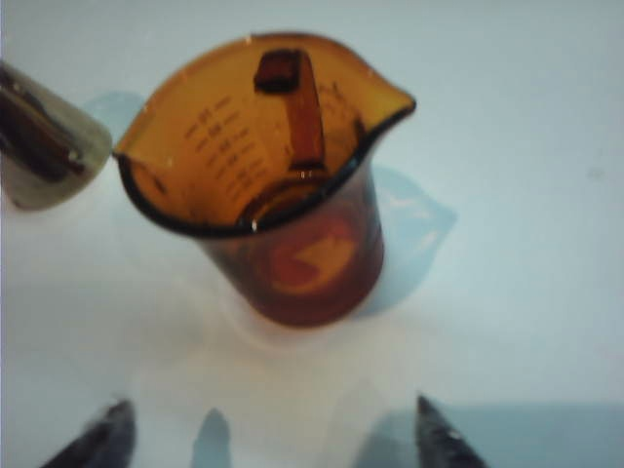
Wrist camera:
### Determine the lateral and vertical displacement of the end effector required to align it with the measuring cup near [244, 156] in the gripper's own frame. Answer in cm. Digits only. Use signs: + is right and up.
-1.4, 3.3

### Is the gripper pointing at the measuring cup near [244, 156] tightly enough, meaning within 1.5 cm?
no

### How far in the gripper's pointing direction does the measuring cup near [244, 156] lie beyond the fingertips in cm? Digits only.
6.0

